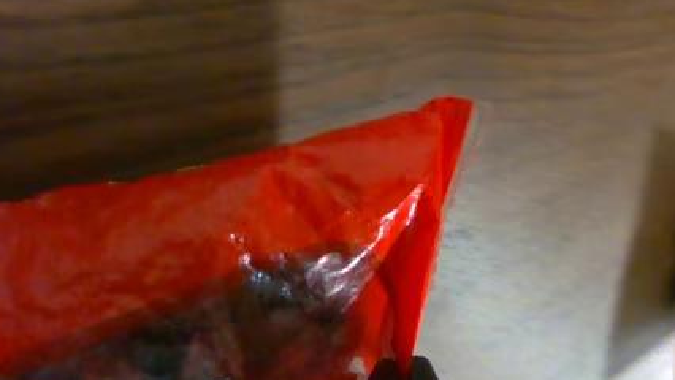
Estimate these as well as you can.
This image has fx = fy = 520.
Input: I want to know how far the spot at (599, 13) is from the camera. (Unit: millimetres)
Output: The spot at (599, 13) has a depth from the camera of 159 mm.
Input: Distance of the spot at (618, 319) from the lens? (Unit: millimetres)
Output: From the viewpoint of this photo, the spot at (618, 319) is 223 mm away.
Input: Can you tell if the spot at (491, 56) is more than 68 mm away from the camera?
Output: Yes.
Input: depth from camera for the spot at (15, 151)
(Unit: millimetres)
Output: The estimated depth of the spot at (15, 151) from the camera is 91 mm.
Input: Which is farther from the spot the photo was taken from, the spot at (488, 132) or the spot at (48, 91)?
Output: Ranking the spot at (488, 132) and the spot at (48, 91) by depth, the farther comes out as the spot at (488, 132).
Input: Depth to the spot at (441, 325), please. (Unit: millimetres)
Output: The camera sees the spot at (441, 325) at a depth of 157 mm.
